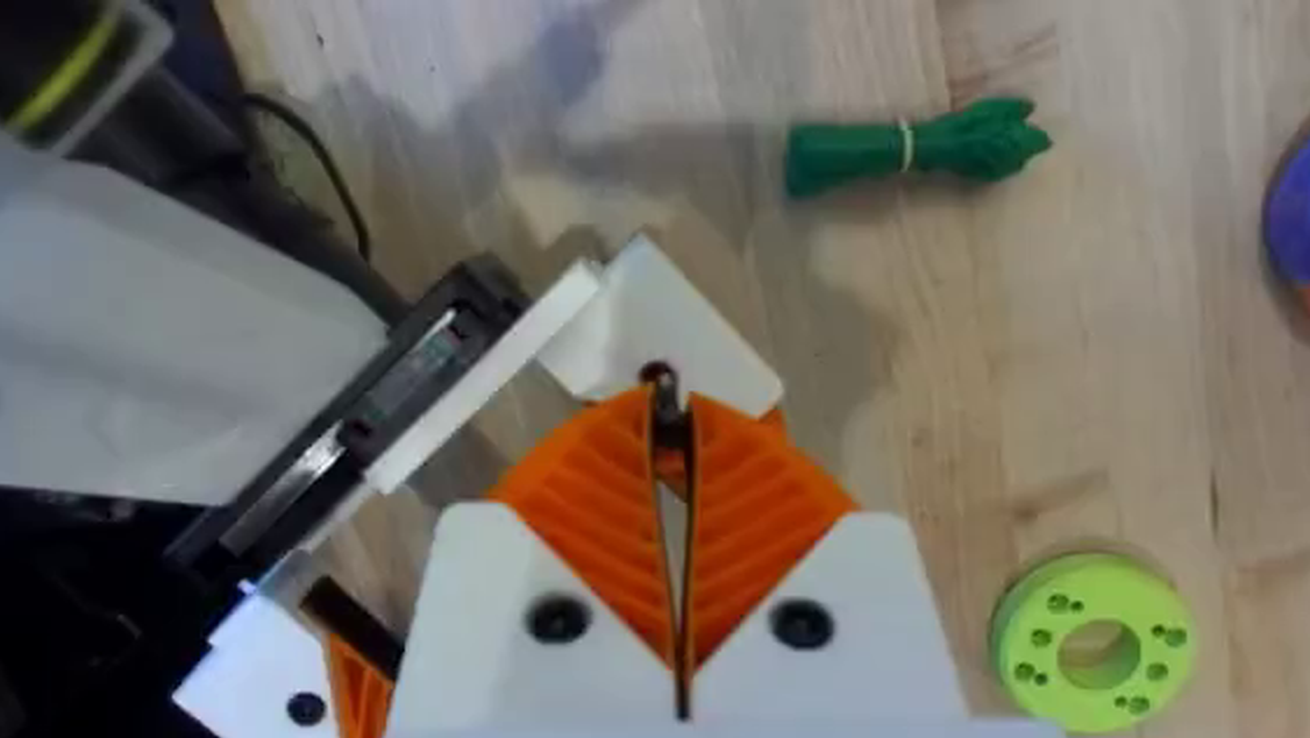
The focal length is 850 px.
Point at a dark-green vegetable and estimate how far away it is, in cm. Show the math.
Location: (917, 152)
Opposite edges: (785, 168), (1045, 132)
Size in pixels = √((1045 − 785)² + (168 − 132)²) = 262 px
Real size ≈ 10.0 cm
Distance = focal length × real size ÷ size in pixels = 850 × 10.0 ÷ 262 = 32.4 cm
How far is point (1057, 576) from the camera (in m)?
0.40
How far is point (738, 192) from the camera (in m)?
0.37
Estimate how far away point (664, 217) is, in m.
0.37
